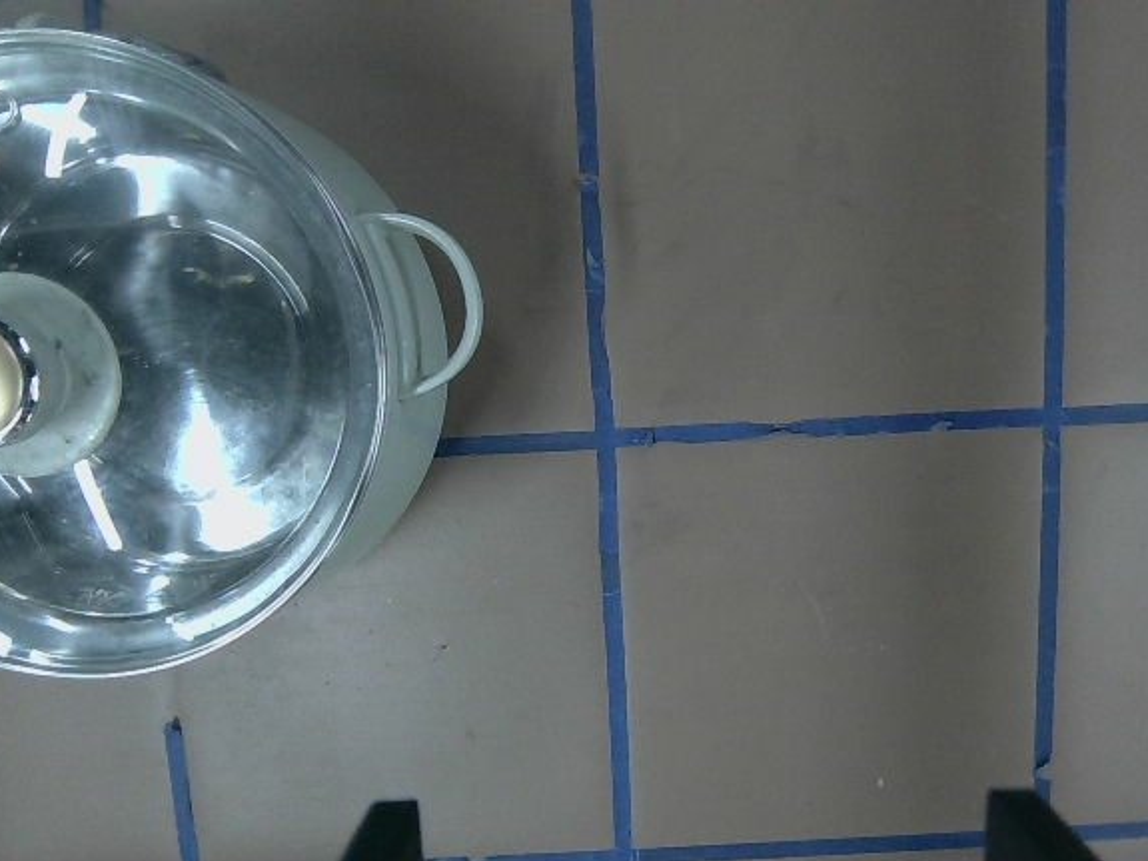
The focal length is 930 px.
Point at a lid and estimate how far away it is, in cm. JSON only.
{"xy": [188, 360], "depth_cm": 43.7}
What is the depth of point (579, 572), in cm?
50.4
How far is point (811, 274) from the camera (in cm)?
48.1
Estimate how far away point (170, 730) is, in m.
0.52
